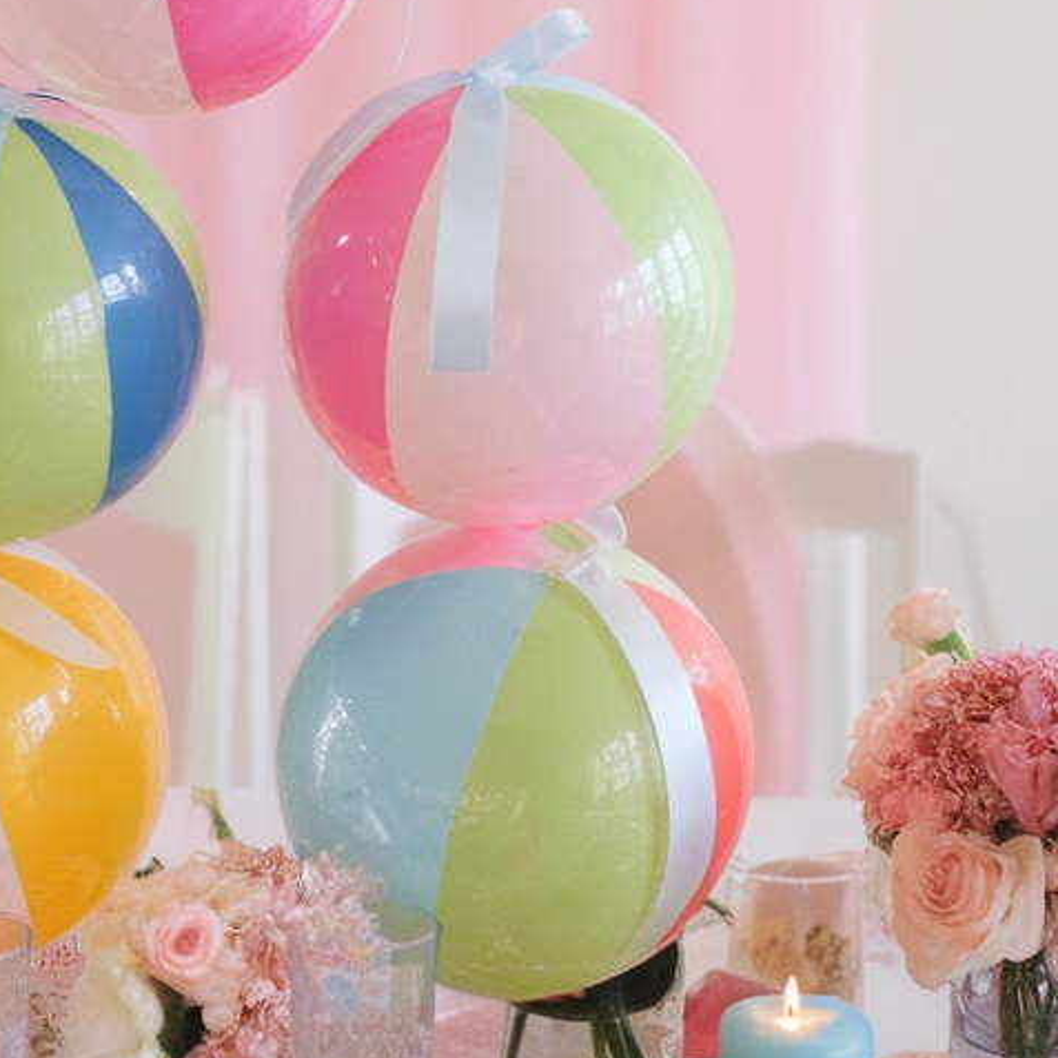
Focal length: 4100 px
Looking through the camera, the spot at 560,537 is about 1.95 metres away.
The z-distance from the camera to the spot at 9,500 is 1.92 metres.
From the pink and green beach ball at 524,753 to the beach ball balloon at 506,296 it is 0.21 metres.
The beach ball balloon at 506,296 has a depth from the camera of 1.87 metres.
